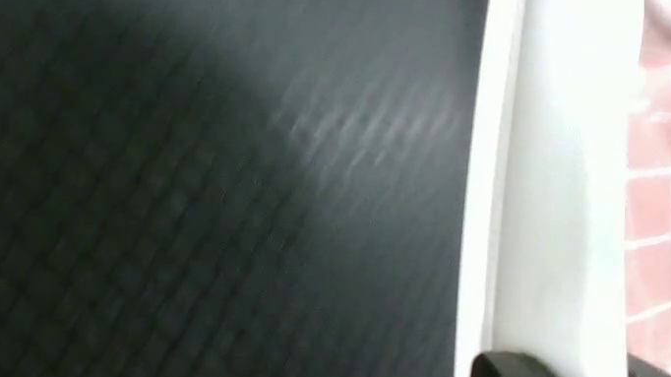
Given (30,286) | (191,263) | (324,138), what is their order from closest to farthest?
(30,286) → (191,263) → (324,138)

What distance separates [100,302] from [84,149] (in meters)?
0.048

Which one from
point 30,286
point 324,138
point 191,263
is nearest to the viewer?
point 30,286

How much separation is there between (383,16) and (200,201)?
14.4 cm

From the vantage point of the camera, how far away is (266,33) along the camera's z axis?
338 millimetres

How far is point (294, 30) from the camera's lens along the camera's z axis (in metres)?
0.350

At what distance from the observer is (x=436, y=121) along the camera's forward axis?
0.425 m

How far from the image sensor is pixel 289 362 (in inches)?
12.83

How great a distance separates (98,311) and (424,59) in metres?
0.217

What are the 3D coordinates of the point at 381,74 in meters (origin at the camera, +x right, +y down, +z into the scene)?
(0.020, -0.050, 0.394)

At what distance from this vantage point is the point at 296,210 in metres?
0.340

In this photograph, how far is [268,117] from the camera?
334 mm

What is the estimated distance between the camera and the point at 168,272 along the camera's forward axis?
11.29 inches

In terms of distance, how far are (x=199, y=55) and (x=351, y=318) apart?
123 mm

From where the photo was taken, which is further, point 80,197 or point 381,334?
point 381,334

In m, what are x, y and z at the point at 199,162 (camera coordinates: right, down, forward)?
(-0.047, -0.009, 0.304)

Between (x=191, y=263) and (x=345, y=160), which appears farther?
(x=345, y=160)

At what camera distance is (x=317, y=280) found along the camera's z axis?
34.4 cm

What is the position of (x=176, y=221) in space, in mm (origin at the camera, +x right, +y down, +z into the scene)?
(-53, 11, 292)

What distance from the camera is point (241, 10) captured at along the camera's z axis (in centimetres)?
32.8

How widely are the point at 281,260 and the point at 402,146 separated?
9.7 cm

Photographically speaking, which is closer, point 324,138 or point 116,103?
point 116,103

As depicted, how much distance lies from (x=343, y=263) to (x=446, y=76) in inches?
4.85
